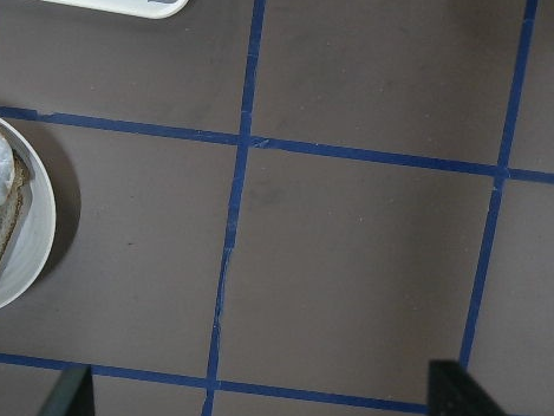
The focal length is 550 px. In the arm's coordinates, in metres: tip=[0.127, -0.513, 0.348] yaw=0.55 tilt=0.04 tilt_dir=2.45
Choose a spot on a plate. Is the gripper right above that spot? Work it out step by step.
Plate: at (38, 249)
Going straight down, the gripper lands at: (236, 213)
Error right in the image ≈ -0.180 m
Error up in the image ≈ -0.027 m
Image right, in the arm's axes = (cos(yaw), sin(yaw)) = (cos(0.55), sin(0.55)) = (0.853, 0.523)
Image up, in the arm's axes = (-sin(yaw), cos(yaw)) = (-0.523, 0.853)
Move = error right · image right + error up · image up = -0.180 · (0.853, 0.523) + (-0.027) · (-0.523, 0.853) = (-0.139, -0.117) m
New position = tip + move = (0.127, -0.513) + (-0.139, -0.117) = (-0.012, -0.630) m
Length of the move = √((-0.139)² + (-0.117)²) = 0.182 m
Lined up (within 0.02 m)? 0.182 ≥ 0.02, so no
